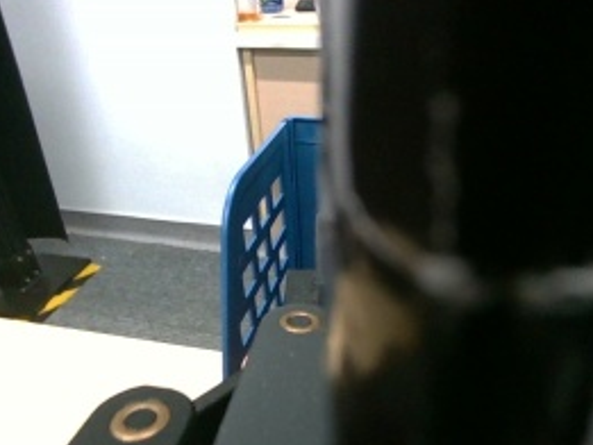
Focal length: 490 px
1. Depth of the spot at pixel (271, 96) from the viewer?
(A) 15.8 cm
(B) 143.2 cm
(C) 32.9 cm
(D) 68.6 cm
(B)
2. what depth is the spot at pixel (28, 427) at
(A) 75.9 cm
(B) 42.9 cm
(B)
3. Tell me the distance between the spot at pixel (64, 12) and the spot at pixel (28, 427).
(A) 43.9 cm
(B) 239.4 cm
(C) 136.0 cm
(D) 77.3 cm
(C)
4. Out of the spot at pixel (232, 228) and the spot at pixel (64, 12), which one is the farther away?
(A) the spot at pixel (232, 228)
(B) the spot at pixel (64, 12)
(B)
5. Determine whether the spot at pixel (244, 305) is positioned at a distance of less than 10 cm from the camera.
(A) Yes
(B) No
(B)
